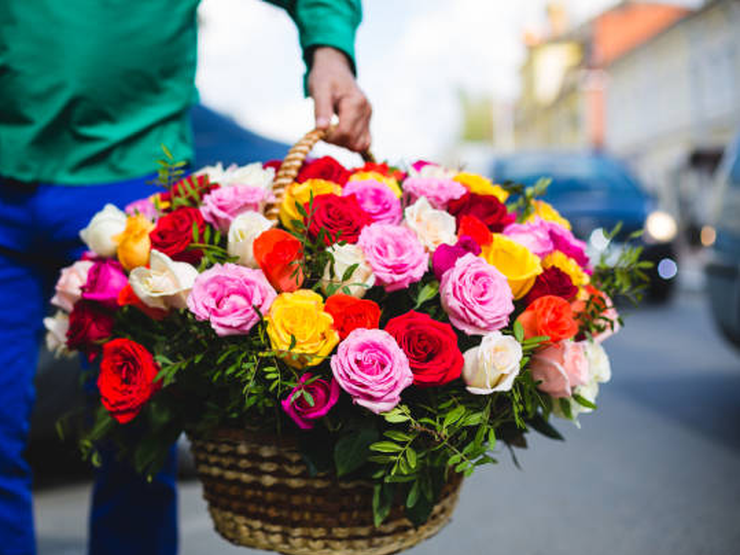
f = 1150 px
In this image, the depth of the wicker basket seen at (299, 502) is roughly 1.132 metres.
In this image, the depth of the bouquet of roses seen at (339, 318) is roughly 1.104 metres.
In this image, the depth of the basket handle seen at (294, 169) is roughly 1.215 metres.
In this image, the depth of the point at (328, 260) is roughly 1.138 metres.
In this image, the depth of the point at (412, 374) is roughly 1.088 metres.
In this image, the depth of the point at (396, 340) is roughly 1.104 metres.
